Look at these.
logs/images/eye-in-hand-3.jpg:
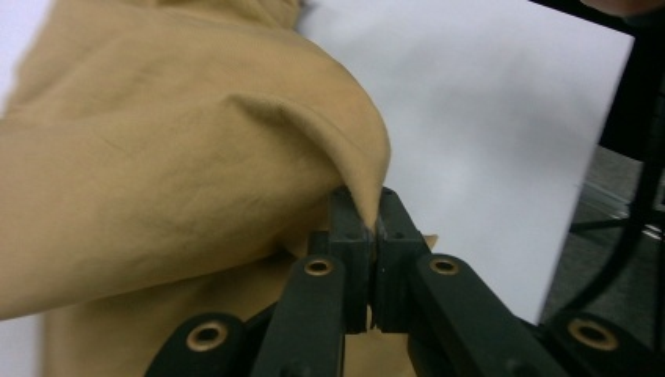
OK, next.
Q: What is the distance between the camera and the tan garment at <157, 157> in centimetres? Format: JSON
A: {"value_cm": 9.7}
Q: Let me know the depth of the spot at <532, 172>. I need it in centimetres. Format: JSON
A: {"value_cm": 21.0}
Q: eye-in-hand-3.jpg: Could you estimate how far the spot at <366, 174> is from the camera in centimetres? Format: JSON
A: {"value_cm": 9.8}
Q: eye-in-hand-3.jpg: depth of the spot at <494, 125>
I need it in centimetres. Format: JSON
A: {"value_cm": 23.0}
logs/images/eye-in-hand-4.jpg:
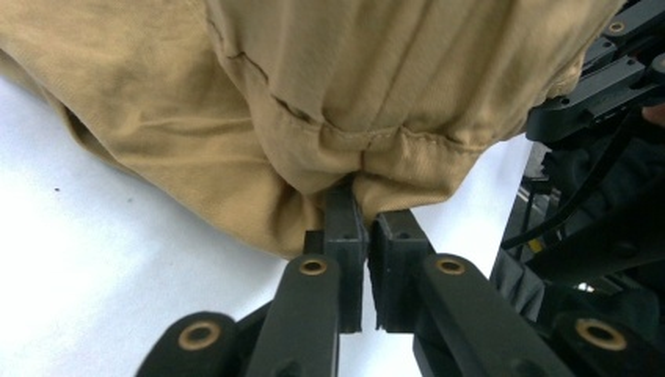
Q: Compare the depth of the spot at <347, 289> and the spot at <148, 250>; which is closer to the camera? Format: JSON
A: {"value": "spot at <347, 289>"}
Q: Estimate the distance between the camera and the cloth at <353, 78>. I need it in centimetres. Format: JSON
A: {"value_cm": 7.1}
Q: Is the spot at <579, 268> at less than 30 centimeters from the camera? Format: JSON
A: {"value": false}
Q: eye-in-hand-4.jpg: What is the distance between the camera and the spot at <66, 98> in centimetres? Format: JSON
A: {"value_cm": 10.0}
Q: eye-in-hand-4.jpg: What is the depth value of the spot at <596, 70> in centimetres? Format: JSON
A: {"value_cm": 14.5}
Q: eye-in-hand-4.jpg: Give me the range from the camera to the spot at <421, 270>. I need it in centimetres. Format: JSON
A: {"value_cm": 6.9}
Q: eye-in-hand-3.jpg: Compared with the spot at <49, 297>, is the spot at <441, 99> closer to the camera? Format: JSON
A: {"value": false}
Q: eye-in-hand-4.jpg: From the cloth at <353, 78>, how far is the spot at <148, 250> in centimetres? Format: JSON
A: {"value_cm": 9.5}
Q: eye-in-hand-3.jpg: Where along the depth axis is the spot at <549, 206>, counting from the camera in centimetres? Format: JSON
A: {"value_cm": 19.5}
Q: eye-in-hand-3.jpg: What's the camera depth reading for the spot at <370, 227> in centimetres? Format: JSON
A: {"value_cm": 8.8}
